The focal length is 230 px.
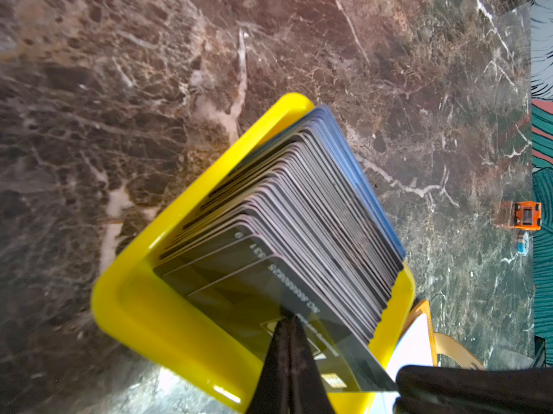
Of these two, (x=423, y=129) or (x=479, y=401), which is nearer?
(x=479, y=401)

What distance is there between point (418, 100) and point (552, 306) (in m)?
0.62

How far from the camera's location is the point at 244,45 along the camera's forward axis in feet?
0.40

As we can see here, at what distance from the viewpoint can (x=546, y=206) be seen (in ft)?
1.59

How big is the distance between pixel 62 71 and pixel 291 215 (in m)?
0.10

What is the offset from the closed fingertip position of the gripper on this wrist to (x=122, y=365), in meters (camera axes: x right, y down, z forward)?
(-0.065, 0.012, 0.003)

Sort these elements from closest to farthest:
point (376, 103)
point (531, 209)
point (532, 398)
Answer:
point (532, 398) → point (376, 103) → point (531, 209)

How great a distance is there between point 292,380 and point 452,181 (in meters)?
0.28

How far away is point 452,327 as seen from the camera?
260 mm

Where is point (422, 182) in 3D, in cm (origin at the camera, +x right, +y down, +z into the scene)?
(14.3, -2.3, 21.9)

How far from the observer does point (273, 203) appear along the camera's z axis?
0.08 m

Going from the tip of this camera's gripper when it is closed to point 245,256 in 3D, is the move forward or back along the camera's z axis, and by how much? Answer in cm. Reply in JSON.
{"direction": "back", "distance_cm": 1.7}

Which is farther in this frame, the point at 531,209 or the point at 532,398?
the point at 531,209

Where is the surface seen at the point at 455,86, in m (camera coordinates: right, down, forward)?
(0.206, -0.130, 0.254)

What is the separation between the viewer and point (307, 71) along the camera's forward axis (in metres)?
0.14

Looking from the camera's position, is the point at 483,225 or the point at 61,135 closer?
the point at 61,135

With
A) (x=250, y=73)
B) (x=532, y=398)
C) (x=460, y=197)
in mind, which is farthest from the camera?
(x=460, y=197)

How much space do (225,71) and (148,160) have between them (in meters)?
0.06

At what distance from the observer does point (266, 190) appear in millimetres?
78

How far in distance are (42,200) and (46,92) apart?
0.116ft

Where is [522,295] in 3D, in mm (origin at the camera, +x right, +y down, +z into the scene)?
(452, 152, 410)

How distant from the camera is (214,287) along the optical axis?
92mm

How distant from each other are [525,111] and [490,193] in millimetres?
240

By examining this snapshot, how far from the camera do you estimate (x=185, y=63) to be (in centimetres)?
10.7

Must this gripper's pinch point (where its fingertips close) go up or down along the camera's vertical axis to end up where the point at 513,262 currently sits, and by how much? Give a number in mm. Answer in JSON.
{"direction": "down", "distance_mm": 41}

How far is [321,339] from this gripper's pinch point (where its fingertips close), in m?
0.01

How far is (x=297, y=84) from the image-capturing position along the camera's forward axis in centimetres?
13.9
